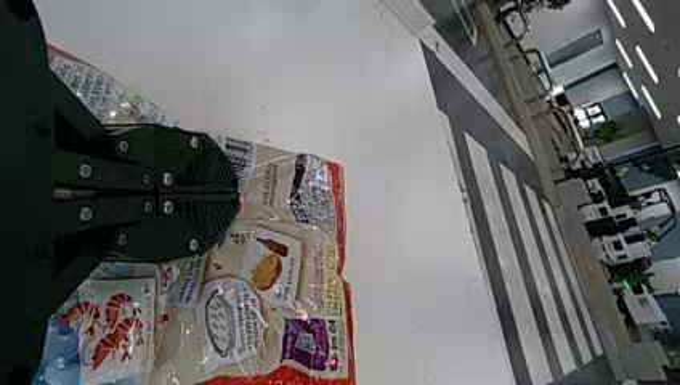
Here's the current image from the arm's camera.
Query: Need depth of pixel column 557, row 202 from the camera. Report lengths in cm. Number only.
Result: 581.7
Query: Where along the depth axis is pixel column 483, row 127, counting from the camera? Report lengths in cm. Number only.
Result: 404.9
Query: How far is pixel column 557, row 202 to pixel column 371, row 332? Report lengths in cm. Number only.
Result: 655.8
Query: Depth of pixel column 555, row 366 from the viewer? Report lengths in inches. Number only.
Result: 119.6
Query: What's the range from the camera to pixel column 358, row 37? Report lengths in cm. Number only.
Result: 49.5
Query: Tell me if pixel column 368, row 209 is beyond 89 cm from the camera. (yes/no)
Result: No
